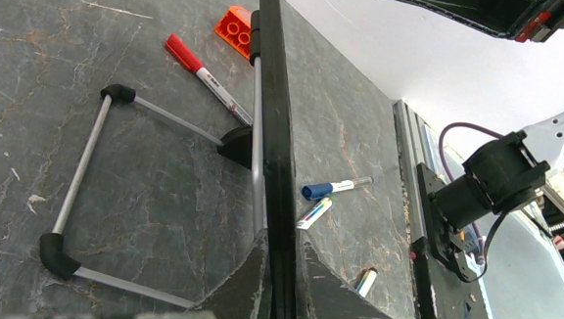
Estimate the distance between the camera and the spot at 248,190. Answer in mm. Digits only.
357
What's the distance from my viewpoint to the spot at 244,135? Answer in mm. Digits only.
357
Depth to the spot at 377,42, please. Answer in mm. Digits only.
769
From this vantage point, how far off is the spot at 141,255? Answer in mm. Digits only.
252
